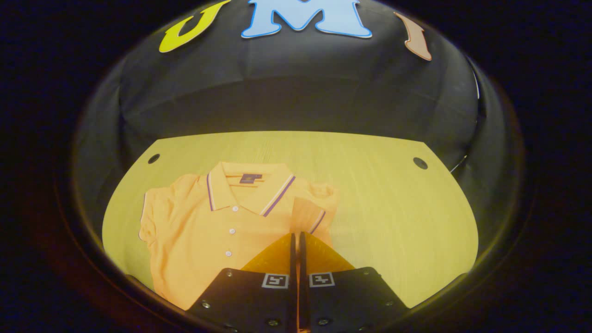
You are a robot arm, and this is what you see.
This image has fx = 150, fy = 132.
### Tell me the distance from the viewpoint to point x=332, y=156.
0.329m.

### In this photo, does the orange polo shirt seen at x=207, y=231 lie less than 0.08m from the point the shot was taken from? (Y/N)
N.

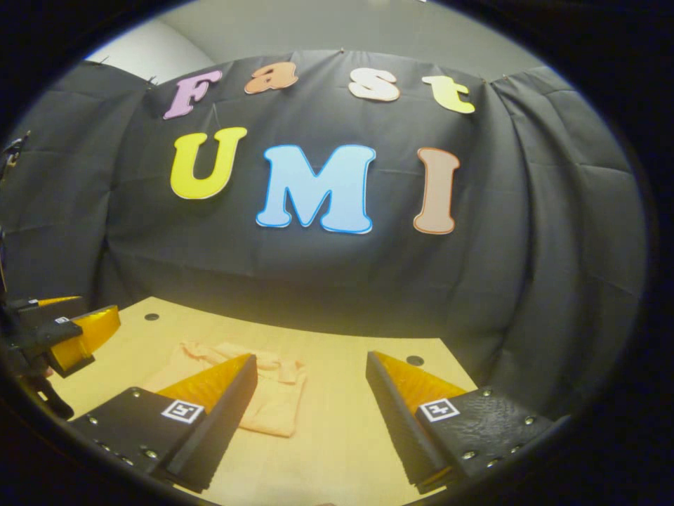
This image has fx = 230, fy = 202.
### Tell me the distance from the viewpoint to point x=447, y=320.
0.659m.

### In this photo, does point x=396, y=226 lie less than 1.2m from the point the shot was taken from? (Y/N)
Y.

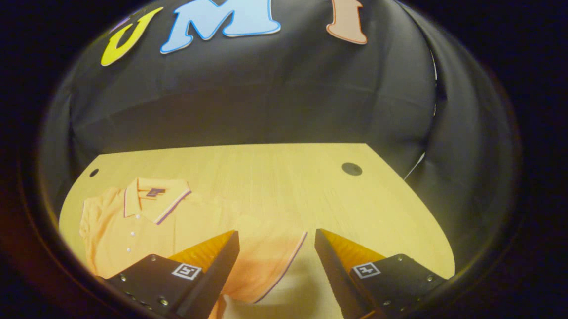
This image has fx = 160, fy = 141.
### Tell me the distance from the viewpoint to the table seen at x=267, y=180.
0.307m.

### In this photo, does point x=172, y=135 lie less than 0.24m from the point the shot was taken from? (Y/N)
N.

